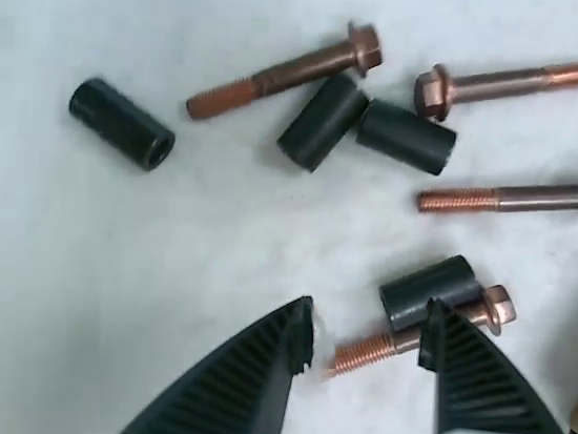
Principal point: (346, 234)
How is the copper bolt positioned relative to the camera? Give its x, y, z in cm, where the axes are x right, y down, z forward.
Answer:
(0.6, 4.4, 17.8)
